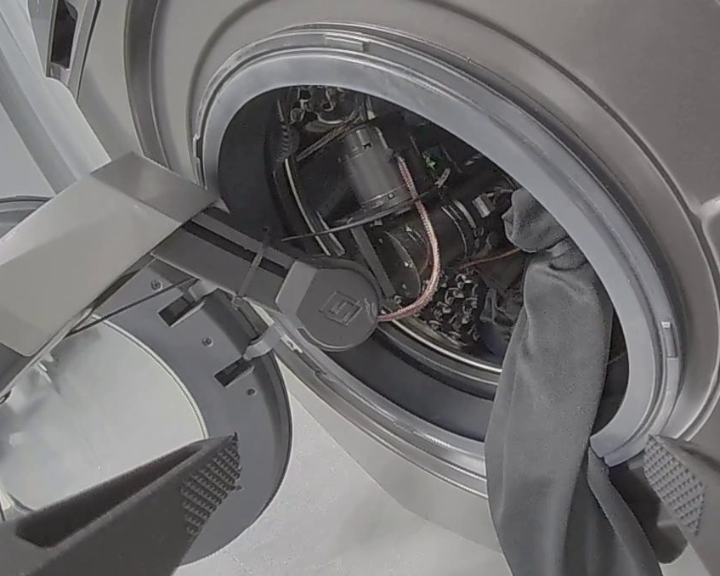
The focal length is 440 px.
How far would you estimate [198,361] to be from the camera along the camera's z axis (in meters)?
0.405

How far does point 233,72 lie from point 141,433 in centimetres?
37.3

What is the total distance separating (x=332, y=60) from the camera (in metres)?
0.156

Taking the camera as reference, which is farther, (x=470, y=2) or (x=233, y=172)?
(x=233, y=172)

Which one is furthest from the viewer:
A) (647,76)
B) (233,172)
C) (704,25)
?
(233,172)

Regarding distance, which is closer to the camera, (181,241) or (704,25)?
(704,25)

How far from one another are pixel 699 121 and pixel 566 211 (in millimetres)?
54

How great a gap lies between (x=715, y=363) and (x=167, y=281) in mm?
387

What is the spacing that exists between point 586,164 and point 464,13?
0.202 feet

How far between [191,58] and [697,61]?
0.246 m

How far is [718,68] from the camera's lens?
7.8 centimetres

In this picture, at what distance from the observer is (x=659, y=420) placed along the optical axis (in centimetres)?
18.1

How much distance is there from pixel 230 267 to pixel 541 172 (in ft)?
0.633

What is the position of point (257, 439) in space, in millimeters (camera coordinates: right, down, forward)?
(-105, 154, 443)

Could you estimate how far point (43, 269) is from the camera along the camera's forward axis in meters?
0.233

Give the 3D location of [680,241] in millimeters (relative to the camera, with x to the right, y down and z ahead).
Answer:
(105, -12, 121)

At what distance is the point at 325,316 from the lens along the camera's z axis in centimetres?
27.8

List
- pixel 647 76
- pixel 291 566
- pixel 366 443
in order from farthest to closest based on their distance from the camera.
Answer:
pixel 291 566 → pixel 366 443 → pixel 647 76

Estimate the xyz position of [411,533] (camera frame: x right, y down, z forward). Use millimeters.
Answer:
(71, 394, 668)

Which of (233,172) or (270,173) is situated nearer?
(233,172)

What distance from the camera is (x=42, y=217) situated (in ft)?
0.764

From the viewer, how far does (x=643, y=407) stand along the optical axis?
0.591 feet

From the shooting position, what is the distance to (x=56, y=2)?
258 mm
